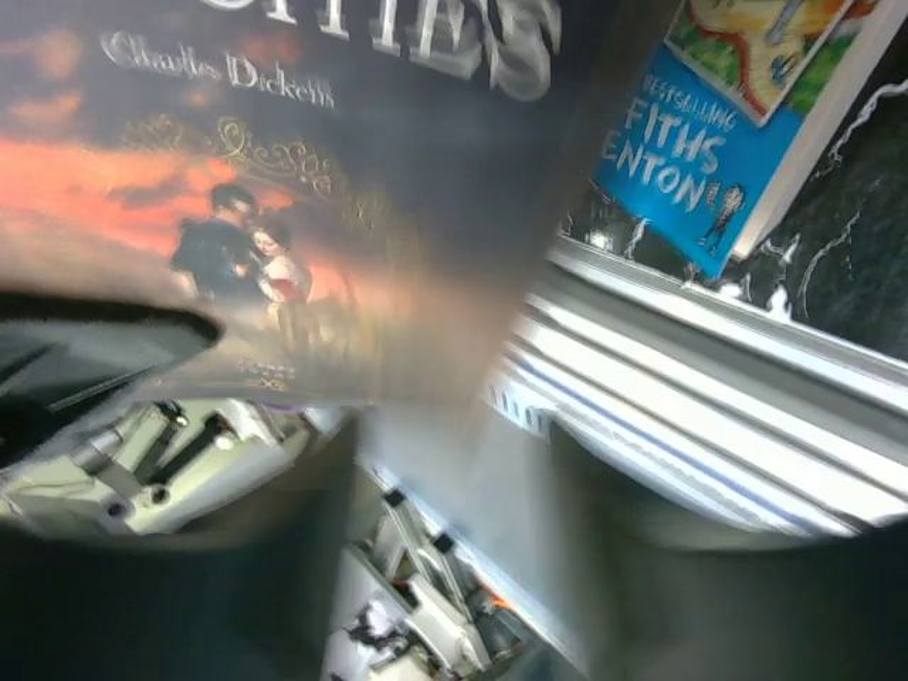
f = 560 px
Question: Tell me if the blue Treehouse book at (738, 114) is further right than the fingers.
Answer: yes

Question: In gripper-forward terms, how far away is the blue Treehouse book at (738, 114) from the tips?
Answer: 2.0 in

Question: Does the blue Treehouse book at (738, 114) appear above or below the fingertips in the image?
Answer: above

